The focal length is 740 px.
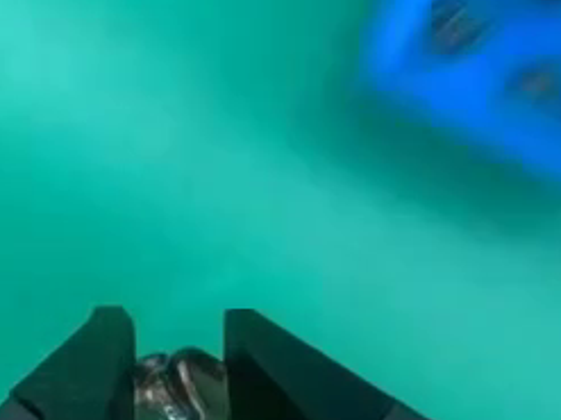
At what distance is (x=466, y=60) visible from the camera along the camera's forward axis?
0.225 metres

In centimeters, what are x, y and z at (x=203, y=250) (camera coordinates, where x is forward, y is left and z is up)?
(20.8, 2.2, -1.2)

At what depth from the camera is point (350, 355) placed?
8.60 inches

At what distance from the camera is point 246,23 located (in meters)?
0.213

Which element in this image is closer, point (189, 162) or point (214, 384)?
point (214, 384)

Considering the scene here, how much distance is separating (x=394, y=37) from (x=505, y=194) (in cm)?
5.6

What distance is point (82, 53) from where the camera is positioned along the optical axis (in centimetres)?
20.1

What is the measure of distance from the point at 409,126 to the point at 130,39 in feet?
0.274

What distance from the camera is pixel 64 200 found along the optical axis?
0.198 metres

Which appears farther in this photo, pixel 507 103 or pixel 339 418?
pixel 507 103

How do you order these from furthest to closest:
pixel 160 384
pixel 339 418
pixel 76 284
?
pixel 76 284, pixel 160 384, pixel 339 418

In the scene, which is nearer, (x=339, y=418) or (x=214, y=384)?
(x=339, y=418)

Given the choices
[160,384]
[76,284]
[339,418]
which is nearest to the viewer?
[339,418]

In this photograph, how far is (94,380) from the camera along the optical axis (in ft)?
0.248

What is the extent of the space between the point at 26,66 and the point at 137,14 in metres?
0.035

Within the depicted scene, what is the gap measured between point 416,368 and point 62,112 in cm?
12.4

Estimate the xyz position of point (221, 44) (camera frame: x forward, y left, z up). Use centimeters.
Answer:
(21.1, 1.7, 4.7)

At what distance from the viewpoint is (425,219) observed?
225mm

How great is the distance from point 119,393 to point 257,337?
0.076 ft

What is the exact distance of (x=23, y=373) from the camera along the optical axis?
19.4cm

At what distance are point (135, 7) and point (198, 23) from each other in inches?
0.73

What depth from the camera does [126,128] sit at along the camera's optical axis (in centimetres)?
20.4

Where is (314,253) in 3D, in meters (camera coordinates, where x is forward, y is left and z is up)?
(0.217, -0.008, -0.012)
